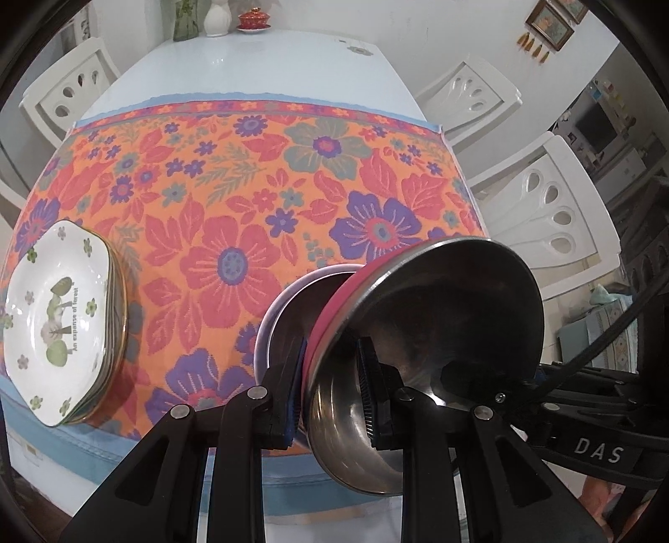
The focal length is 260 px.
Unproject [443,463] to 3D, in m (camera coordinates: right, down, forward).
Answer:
(0.027, 0.045, 0.046)

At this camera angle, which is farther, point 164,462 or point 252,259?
point 252,259

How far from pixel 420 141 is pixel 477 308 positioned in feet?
1.205

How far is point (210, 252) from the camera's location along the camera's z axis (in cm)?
22.6

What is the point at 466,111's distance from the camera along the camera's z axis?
1.897 feet

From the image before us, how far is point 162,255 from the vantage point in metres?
0.213

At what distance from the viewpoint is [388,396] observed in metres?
0.078

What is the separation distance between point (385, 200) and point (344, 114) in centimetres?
19.3

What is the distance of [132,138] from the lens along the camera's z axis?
0.255 meters

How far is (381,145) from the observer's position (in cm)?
34.5

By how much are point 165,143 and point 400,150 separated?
34.8 centimetres

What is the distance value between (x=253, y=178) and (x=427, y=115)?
775mm

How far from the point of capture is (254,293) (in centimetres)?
22.3

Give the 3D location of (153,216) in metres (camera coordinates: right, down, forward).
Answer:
(-0.194, -0.067, 0.224)

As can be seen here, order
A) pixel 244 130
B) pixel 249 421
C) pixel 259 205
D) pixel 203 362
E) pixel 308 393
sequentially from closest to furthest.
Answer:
pixel 249 421, pixel 308 393, pixel 203 362, pixel 259 205, pixel 244 130

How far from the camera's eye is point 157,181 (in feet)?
0.790

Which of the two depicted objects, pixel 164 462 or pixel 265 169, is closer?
pixel 164 462

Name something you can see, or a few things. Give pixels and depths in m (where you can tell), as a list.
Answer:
- pink outer wall (435, 330): 0.134 m
- bright floral cloth (234, 196): 0.255 m
- table (259, 67): 0.402 m
- pale outer wall (273, 313)
